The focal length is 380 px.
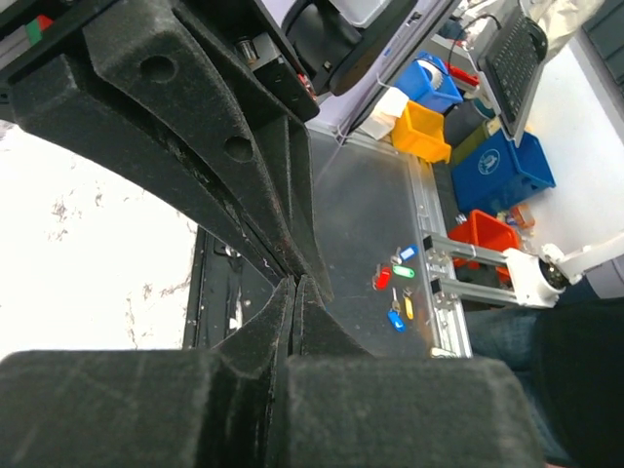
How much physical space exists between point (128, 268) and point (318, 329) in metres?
0.566

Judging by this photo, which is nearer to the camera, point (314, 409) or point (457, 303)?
point (314, 409)

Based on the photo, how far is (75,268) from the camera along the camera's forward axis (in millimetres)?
547

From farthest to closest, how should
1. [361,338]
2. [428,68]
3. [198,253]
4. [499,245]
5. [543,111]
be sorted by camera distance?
[543,111]
[499,245]
[428,68]
[361,338]
[198,253]

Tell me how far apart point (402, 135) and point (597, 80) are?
1.848 meters

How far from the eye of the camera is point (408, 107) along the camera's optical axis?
1014 millimetres

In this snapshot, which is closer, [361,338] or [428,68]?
[361,338]

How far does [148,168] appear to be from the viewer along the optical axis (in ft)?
0.373

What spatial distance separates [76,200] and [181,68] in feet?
1.981

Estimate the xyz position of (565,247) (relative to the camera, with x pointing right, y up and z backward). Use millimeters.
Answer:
(1426, -48, -2145)

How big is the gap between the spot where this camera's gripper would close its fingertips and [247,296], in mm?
520

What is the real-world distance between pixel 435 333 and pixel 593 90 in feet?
6.928

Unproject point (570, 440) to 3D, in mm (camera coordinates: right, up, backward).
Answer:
(519, -408, -764)

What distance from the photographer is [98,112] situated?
0.093 metres

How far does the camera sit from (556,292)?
942 millimetres

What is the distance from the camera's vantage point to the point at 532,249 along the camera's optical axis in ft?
7.495

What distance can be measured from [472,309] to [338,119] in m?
0.604

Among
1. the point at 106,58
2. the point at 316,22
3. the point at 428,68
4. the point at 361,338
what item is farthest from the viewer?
the point at 428,68

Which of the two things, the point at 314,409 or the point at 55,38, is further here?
the point at 55,38

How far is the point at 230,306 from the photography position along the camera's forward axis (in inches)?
24.83

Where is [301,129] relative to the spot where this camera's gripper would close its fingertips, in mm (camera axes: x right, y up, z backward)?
(1, 67, -20)

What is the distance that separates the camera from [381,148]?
100.7 centimetres

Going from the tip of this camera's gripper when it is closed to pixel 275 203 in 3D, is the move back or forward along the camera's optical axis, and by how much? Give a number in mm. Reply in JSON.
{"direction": "back", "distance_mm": 18}

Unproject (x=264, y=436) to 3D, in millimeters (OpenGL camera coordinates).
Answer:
(-8, -32, -61)

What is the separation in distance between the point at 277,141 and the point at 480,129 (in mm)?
2721

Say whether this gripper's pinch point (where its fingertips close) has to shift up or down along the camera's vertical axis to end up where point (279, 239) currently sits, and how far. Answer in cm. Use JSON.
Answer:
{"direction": "up", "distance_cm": 1.8}

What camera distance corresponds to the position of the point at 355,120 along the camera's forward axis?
35.25 inches
